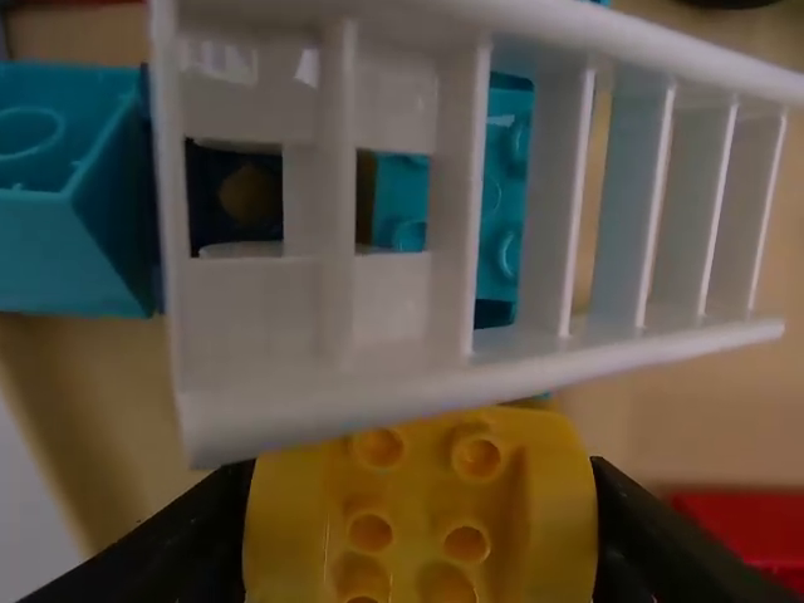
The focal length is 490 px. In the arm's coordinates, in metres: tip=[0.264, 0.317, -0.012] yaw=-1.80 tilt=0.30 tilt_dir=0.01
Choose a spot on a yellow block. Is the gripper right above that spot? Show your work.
Yellow block: pixel (422, 485)
Spot straight below the gripper: (415, 484)
Error right in the picture ≈ 0.003 m
Error up in the picture ≈ 0.010 m
Picture right, in the arm's axes = (cos(yaw), sin(yaw)) = (cos(-1.80), sin(-1.80)) = (-0.227, -0.974)
Picture up, in the arm's axes = (-sin(yaw), cos(yaw)) = (0.974, -0.227)
Move = error right · picture right + error up · picture up = 0.003 · (-0.227, -0.974) + 0.010 · (0.974, -0.227) = (0.009, -0.005) m
Goal = tip + move = (0.264, 0.317) + (0.009, -0.005) = (0.273, 0.312) m
Length of the move = √(0.009² + (-0.005)²) = 0.010 m
Lined up (within 0.02 m)? 0.010 < 0.02, so yes
